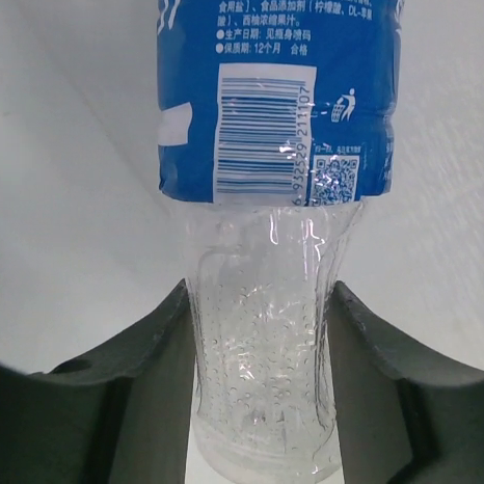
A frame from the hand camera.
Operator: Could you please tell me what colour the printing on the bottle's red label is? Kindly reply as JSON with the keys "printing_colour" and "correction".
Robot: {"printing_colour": "white", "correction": "The label is blue, not red."}
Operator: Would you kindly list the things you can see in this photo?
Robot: Bottle, label, barcode, QR code, gripper fingers
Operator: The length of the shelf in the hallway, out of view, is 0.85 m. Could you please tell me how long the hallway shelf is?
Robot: The hallway shelf is 0.85 m long.
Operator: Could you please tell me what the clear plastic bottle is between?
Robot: Two dark gripper fingers
